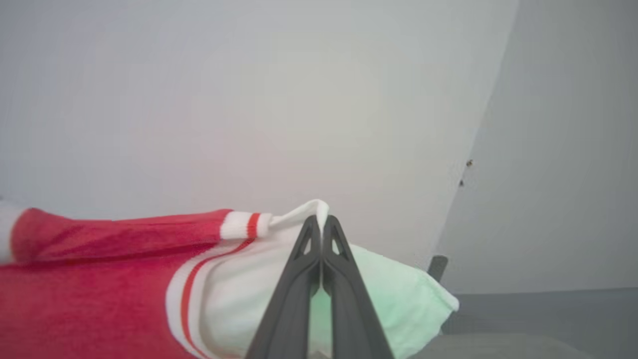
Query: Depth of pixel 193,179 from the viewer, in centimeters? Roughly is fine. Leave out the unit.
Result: 30
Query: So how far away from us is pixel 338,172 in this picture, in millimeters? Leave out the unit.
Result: 311
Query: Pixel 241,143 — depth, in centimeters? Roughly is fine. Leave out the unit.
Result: 29
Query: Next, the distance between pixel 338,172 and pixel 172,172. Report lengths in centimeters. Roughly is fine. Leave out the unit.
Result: 20
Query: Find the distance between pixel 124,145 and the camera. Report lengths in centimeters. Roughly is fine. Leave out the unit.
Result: 28
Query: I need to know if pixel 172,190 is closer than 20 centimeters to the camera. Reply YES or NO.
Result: NO
